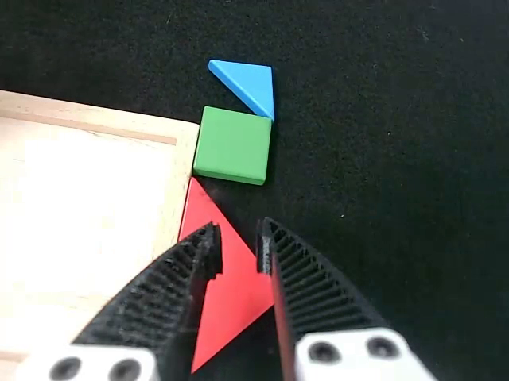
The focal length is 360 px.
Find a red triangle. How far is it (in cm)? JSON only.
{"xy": [227, 293], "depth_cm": 15.7}
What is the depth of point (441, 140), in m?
0.207
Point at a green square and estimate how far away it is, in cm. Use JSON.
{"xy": [233, 145], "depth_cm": 17.7}
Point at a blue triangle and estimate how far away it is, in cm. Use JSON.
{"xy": [247, 83], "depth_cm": 19.2}
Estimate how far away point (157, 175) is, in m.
0.175
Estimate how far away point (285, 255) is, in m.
0.118
